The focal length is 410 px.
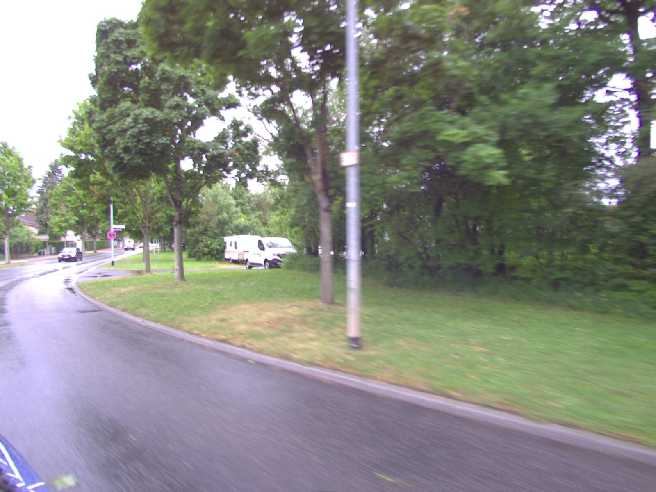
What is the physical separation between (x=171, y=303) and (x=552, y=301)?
895 centimetres

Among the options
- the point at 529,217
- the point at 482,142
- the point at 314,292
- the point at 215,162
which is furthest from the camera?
the point at 215,162

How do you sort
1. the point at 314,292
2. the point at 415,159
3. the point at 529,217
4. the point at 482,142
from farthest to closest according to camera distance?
the point at 314,292, the point at 529,217, the point at 415,159, the point at 482,142

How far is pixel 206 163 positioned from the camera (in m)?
14.5

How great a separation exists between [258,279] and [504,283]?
825cm

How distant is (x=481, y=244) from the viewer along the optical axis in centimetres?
1117

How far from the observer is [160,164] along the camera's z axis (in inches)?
550

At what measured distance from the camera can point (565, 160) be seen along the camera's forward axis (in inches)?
336

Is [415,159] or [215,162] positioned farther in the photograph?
[215,162]

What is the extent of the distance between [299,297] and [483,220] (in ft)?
19.4

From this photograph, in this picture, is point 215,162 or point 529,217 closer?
point 529,217

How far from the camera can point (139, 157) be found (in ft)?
42.3

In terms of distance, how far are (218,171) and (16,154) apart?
3063cm

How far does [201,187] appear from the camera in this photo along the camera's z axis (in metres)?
17.7

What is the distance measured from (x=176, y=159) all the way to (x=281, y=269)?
6.61 m

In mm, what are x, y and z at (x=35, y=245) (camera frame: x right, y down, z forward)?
(-39386, -88, 54988)

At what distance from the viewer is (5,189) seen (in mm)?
34895

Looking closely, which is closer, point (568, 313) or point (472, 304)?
point (568, 313)

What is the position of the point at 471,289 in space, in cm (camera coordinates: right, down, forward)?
(383, 113, 1093)

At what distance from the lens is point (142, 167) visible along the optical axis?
14372 millimetres

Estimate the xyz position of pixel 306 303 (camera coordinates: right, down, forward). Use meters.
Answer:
(-0.49, 1.26, 9.28)

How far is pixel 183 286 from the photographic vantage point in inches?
539

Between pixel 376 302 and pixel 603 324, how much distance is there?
425 cm
